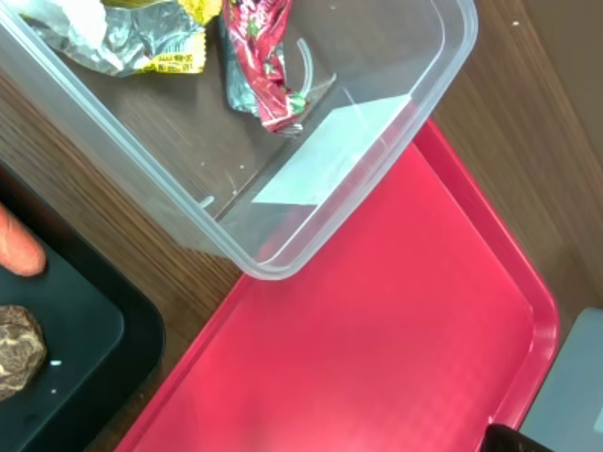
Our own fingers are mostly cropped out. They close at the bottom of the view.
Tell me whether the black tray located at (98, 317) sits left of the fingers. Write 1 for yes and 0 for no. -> 1
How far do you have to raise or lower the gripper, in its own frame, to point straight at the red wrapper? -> Estimate: 3.9 centimeters up.
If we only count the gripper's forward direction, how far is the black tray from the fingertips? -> Close to 15.8 centimeters.
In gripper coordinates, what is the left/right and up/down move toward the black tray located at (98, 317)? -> It's 7.8 centimeters to the left and 6.5 centimeters down in the gripper's frame.
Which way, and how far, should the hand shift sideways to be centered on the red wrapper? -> 2.0 centimeters to the right.
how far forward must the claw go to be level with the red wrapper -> Approx. 22.6 centimeters.
